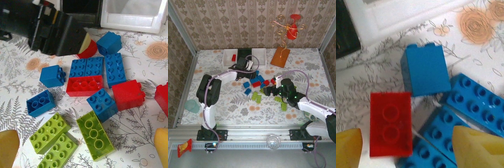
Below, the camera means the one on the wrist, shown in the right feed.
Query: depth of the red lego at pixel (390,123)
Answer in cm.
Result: about 12.1 cm
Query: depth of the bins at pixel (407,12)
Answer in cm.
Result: about 12.5 cm
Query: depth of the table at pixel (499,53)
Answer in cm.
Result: about 17.7 cm
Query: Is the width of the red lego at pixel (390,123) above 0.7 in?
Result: yes
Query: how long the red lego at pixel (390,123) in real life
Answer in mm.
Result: about 48 mm
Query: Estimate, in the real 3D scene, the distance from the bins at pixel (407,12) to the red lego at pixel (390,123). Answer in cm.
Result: about 8.8 cm
